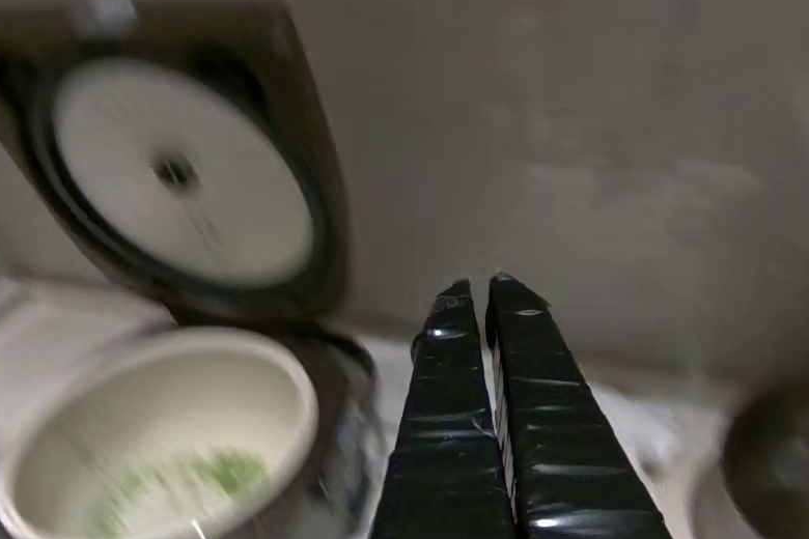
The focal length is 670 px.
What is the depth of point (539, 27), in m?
0.543
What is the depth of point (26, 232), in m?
0.920
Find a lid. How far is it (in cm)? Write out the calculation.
Position in the image: (184, 199)
Endpoints: (28, 119), (329, 257)
Size in pixels = √((329 − 28)² + (257 − 119)²) = 331 px
True size ≈ 23.6 cm
Distance = focal length × true size / size in pixels = 670 × 23.6 / 331 = 47.8 cm
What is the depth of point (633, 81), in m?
0.543
